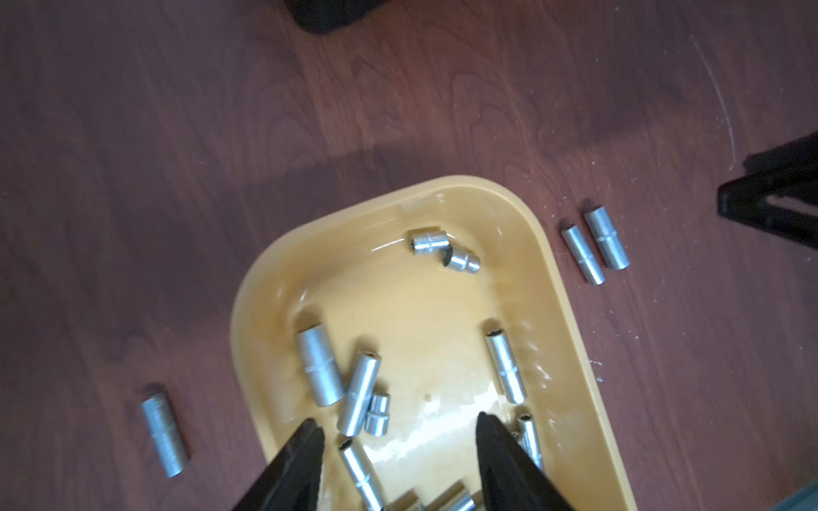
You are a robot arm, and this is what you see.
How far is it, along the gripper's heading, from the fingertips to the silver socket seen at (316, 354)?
Around 7.3 centimeters to go.
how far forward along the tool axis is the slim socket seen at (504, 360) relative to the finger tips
Looks like 9.1 centimeters.
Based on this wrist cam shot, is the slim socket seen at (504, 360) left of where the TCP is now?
no
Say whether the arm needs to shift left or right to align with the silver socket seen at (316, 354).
left
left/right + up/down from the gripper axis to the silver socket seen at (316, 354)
Go 5.5 centimeters to the left and 4.3 centimeters down.
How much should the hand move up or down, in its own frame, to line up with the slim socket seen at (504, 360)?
For the arm to point straight at the slim socket seen at (504, 360), its up/down shift in the gripper's own frame is 6.6 centimeters down.
